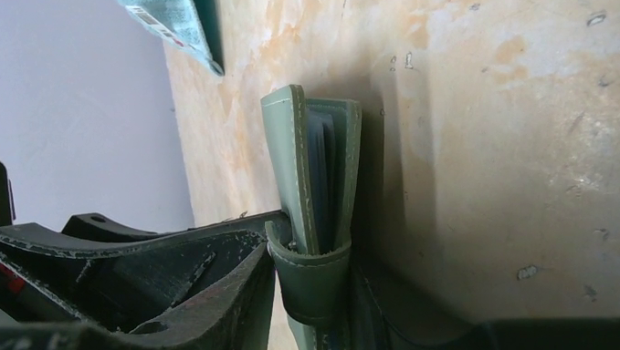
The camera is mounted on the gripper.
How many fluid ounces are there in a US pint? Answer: There are 16 US fluid ounces in a US pint.
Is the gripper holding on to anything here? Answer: Yes, it seems to have a green, wallet-like item with stitched edges between its jaws.
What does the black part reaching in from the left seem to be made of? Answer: Black plastic, by the look of it
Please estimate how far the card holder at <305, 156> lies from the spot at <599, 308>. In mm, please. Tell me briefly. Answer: Close to 77 mm.
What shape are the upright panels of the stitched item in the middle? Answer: They look like tall, narrow rectangles with slightly rounded corners.
